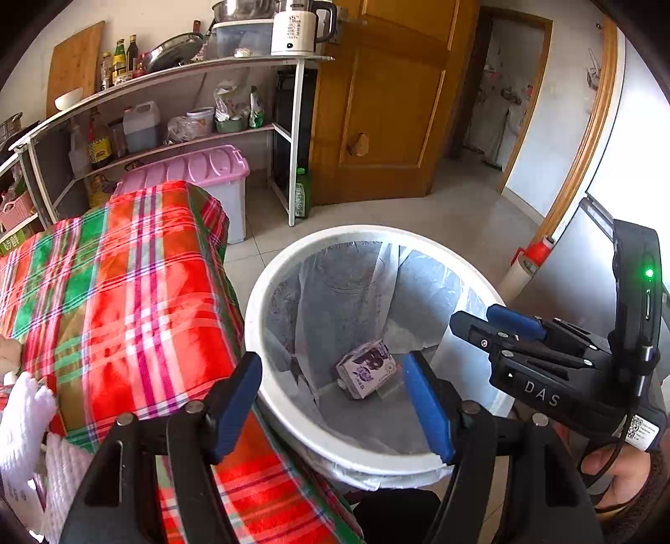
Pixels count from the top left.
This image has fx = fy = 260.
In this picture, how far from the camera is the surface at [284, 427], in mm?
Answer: The surface at [284, 427] sits about 143 mm away.
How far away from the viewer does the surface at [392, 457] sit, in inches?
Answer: 4.9 in.
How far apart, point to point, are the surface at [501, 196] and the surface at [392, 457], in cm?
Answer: ~252.3 cm
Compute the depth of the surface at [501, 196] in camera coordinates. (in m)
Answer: Around 1.895 m.
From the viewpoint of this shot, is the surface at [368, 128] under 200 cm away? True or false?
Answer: True
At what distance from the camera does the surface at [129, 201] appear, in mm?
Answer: 265 mm from the camera.
